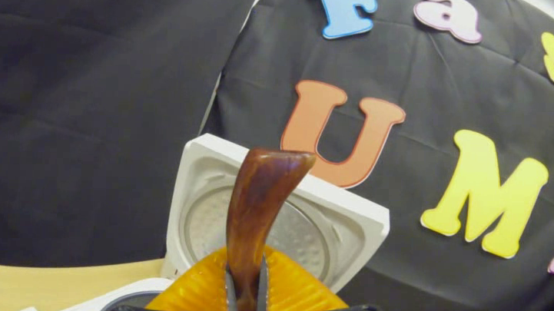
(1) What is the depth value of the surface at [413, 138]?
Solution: 56.6 cm
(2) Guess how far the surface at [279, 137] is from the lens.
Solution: 69.0 cm
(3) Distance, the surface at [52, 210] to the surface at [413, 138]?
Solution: 108.3 cm
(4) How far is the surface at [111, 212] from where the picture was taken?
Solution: 63.7 cm
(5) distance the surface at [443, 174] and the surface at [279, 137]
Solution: 47.0 cm
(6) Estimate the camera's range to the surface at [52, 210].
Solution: 51.6 cm
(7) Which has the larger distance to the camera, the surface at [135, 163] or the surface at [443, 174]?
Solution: the surface at [135, 163]
